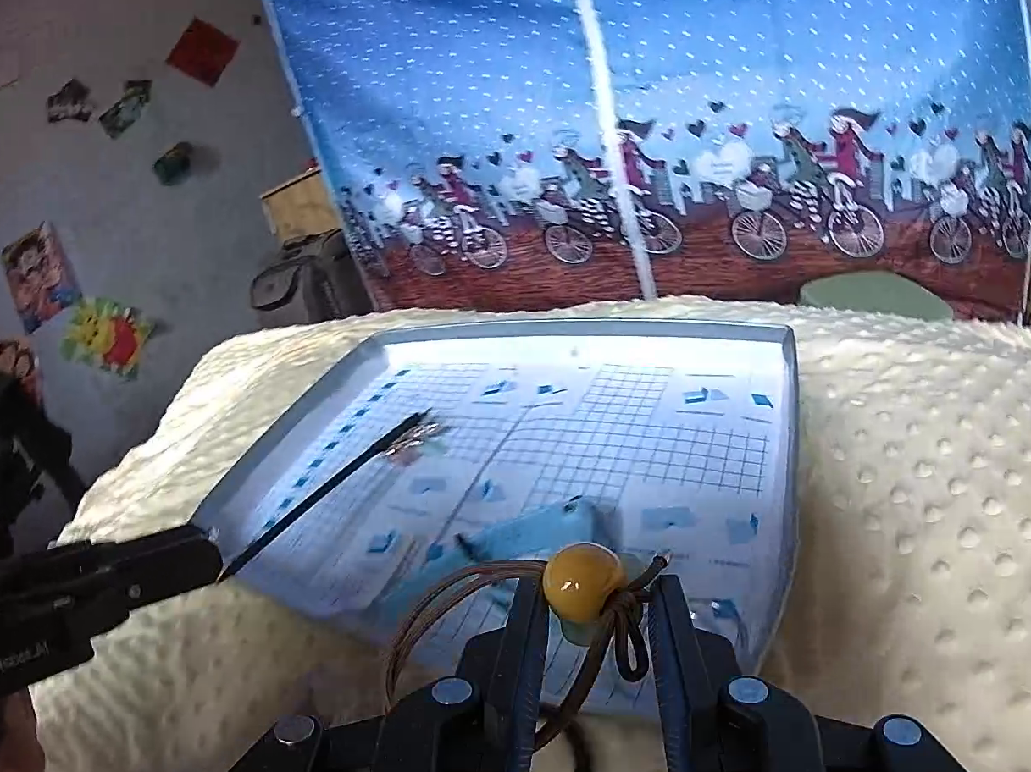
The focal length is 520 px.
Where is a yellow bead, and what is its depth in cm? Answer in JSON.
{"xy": [584, 575], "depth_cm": 10.9}
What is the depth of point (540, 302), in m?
1.082
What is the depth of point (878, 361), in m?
0.296
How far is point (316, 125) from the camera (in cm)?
94.1
